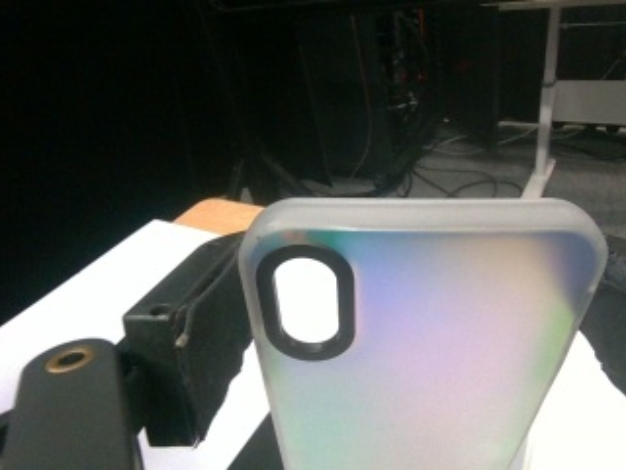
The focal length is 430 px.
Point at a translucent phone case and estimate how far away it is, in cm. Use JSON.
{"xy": [419, 331], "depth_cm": 7.8}
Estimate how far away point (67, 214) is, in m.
1.092
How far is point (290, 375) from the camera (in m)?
0.084
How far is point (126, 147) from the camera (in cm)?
122.4
